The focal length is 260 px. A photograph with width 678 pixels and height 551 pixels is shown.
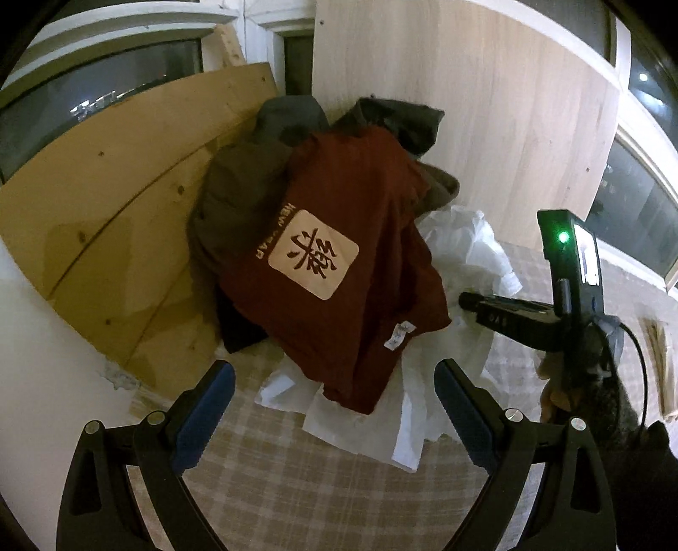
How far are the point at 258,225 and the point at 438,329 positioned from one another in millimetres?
177

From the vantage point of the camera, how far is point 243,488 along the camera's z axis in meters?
0.17

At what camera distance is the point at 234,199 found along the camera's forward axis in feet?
0.66

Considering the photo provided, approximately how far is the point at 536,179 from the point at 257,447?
1.802 feet

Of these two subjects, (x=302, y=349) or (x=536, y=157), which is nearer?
(x=302, y=349)

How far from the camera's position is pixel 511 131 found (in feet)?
0.92

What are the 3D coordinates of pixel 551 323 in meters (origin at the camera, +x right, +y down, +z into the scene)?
(0.148, 0.028, 0.132)

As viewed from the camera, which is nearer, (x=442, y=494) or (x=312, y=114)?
(x=442, y=494)

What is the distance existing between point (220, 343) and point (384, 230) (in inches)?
8.49

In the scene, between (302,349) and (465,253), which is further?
(465,253)

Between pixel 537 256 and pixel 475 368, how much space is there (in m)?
0.33

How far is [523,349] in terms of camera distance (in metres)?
0.27

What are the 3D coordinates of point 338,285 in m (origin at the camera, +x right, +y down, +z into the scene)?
(0.001, 0.001, 0.175)

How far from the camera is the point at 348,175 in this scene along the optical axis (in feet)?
0.63

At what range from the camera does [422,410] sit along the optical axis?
205 millimetres

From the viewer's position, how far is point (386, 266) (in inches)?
7.93

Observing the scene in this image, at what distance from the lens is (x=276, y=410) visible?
228mm

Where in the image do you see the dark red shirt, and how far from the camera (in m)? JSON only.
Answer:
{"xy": [339, 263], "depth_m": 0.175}
